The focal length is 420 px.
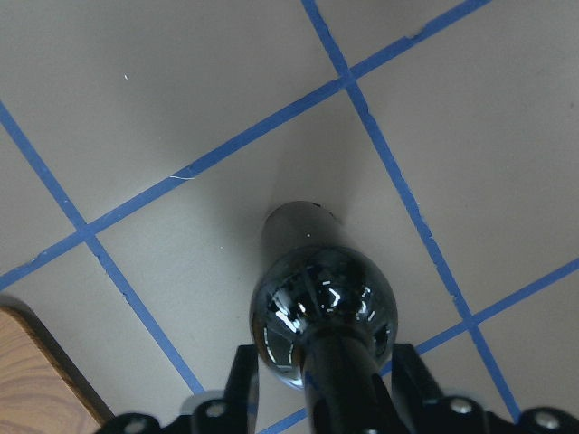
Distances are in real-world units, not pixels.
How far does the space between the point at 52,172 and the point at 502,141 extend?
361 mm

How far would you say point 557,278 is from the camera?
373mm

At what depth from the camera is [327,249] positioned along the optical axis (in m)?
0.20

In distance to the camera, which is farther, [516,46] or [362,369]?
[516,46]

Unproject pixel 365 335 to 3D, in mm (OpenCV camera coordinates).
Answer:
(30, 50, 174)

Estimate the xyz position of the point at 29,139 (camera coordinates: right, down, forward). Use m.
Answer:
(-0.202, -0.059, 0.320)

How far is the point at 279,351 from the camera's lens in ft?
0.59

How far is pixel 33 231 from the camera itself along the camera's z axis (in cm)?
33.5

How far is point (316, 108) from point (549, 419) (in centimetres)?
26.7

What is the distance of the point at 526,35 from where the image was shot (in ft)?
1.07

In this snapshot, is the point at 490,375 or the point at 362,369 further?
the point at 490,375

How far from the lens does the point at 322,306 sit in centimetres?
17.8

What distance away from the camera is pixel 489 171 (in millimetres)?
348

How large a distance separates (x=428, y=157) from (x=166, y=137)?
8.29 inches

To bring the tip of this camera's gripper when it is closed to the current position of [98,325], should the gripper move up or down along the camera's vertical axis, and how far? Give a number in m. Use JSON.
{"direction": "down", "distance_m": 0.034}

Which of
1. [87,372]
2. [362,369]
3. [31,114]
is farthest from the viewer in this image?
[87,372]

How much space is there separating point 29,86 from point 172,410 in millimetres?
294

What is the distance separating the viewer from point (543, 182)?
0.35m

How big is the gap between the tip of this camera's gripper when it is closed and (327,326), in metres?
0.02

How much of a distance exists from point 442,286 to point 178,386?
0.822 feet

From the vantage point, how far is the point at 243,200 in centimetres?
34.0

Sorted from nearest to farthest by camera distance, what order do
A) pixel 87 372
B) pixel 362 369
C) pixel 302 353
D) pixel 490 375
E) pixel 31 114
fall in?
pixel 362 369 → pixel 302 353 → pixel 31 114 → pixel 87 372 → pixel 490 375

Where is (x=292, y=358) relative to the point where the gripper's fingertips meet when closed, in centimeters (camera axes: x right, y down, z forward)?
(-1.2, 0.1, 1.5)

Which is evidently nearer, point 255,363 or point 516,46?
point 255,363

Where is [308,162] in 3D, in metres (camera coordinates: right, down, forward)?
(0.012, -0.043, 0.337)

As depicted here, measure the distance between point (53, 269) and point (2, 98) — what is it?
13.8cm

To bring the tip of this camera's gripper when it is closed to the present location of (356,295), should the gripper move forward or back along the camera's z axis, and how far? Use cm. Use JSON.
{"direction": "forward", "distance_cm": 2.4}
